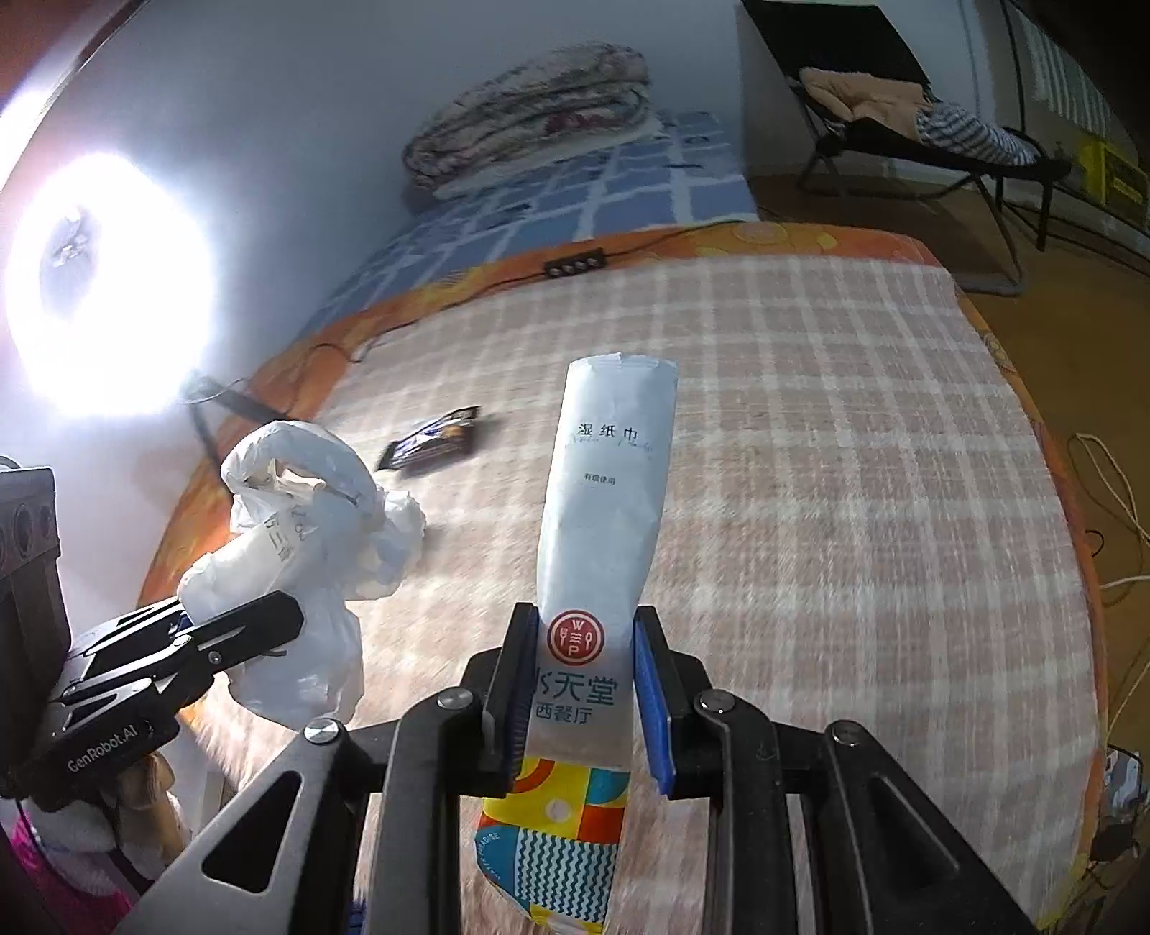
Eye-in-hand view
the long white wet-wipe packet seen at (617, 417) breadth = 0.032 metres
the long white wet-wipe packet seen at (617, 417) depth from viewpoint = 0.141 metres
